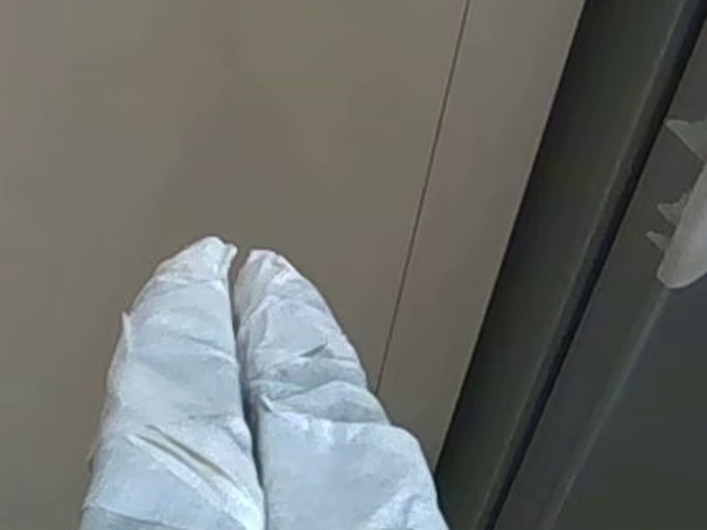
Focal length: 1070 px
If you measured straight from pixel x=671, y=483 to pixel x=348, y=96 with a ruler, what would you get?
Approximately 16.0 inches
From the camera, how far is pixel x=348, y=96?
Approximately 20.1 inches
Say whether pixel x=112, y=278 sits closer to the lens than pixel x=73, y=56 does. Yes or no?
No
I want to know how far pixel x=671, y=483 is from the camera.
Approximately 30.4 inches
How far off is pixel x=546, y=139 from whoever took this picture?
Approximately 25.0 inches
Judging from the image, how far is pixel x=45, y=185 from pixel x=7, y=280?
Approximately 2.1 inches
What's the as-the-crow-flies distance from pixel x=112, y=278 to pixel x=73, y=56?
Approximately 4.9 inches
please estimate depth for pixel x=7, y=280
Approximately 18.6 inches
